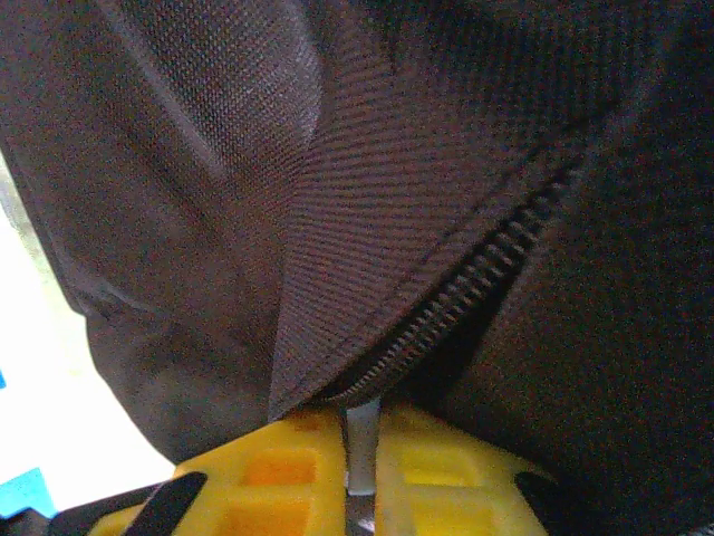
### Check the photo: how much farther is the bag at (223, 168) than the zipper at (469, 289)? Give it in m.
~0.050 m.

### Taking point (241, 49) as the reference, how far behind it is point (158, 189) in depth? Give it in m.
~0.030 m.

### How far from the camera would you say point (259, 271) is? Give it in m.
~0.118 m.

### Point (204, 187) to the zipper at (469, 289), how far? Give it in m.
~0.080 m.

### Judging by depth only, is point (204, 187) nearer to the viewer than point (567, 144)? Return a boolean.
False

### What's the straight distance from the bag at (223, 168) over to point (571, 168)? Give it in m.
~0.081 m.

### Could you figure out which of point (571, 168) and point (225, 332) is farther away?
Point (225, 332).

